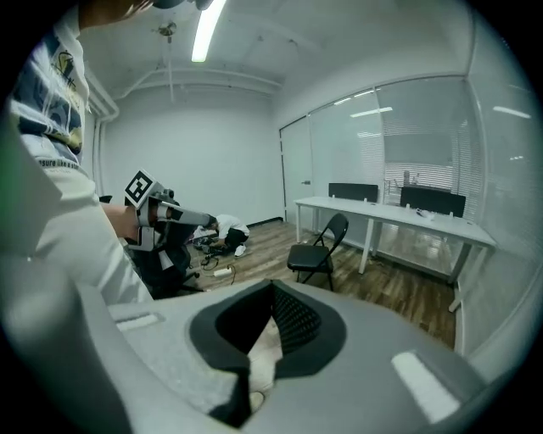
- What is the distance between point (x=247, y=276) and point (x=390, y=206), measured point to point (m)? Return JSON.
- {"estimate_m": 1.98}
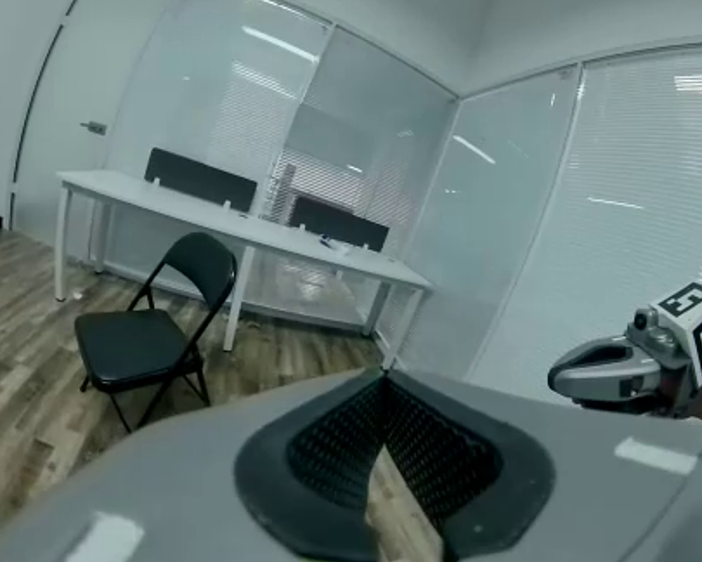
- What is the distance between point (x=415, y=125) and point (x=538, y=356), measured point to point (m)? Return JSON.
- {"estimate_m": 1.90}
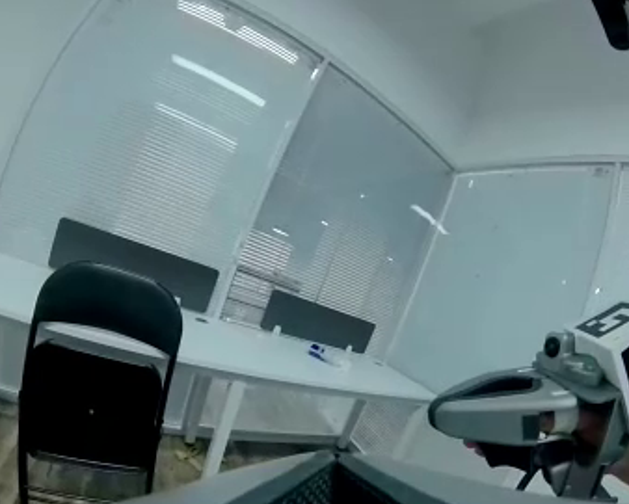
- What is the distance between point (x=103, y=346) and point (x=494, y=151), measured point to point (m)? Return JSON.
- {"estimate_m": 2.51}
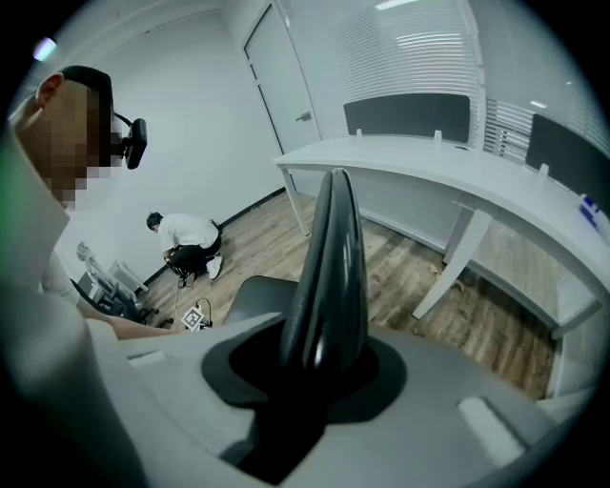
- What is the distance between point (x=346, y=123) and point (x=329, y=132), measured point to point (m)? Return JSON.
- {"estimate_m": 0.22}
